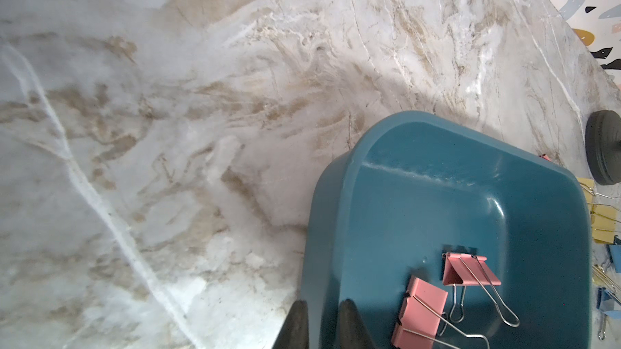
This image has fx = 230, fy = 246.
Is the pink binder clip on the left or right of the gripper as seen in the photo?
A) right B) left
A
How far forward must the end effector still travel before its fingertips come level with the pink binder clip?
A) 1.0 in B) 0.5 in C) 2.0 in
C
